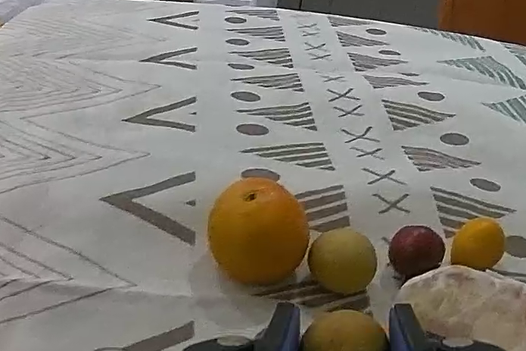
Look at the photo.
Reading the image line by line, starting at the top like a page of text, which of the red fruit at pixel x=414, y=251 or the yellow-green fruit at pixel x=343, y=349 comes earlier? the red fruit
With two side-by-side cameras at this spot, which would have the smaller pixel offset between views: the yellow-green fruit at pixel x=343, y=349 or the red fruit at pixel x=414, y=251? the red fruit
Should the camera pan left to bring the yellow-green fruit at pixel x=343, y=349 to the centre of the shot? no
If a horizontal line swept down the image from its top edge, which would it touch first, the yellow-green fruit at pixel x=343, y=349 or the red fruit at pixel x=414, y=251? the red fruit
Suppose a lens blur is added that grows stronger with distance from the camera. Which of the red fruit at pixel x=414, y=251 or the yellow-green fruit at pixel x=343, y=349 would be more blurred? the red fruit
